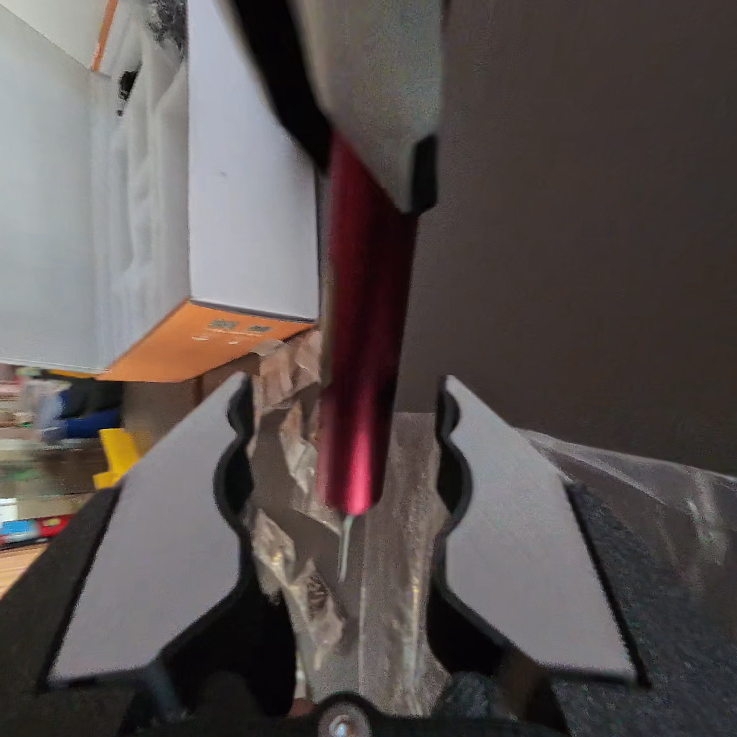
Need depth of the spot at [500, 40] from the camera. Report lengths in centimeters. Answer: 22.8 centimetres
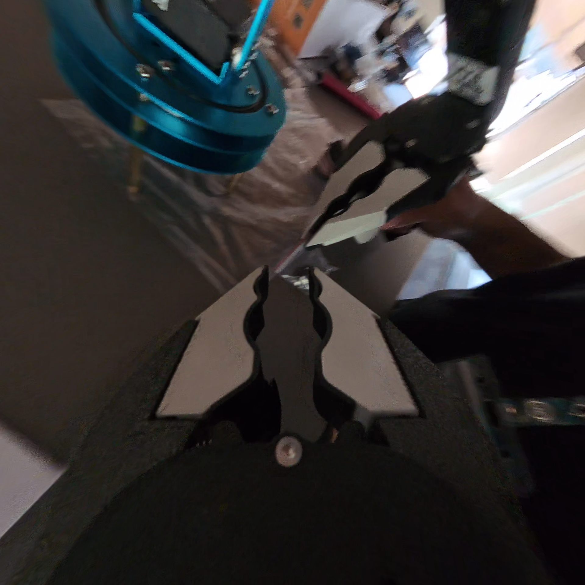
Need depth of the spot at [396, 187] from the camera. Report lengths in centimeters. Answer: 18.7 centimetres
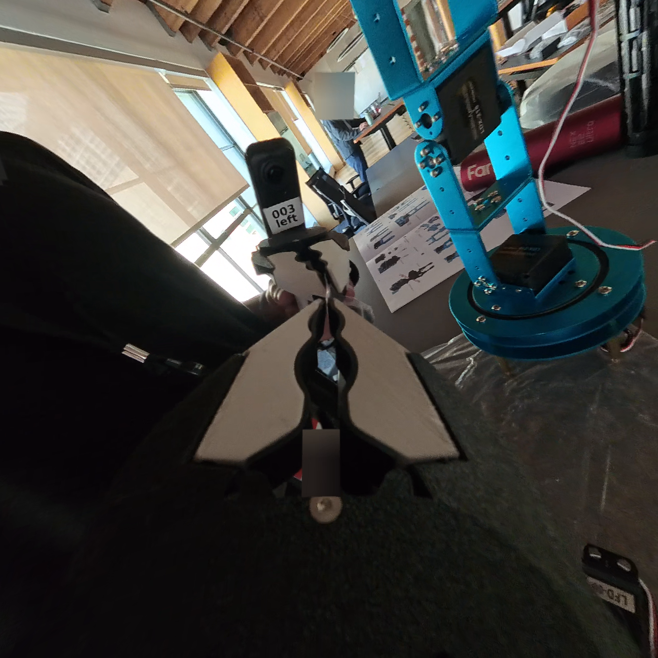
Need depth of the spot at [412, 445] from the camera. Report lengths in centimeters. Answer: 6.6 centimetres
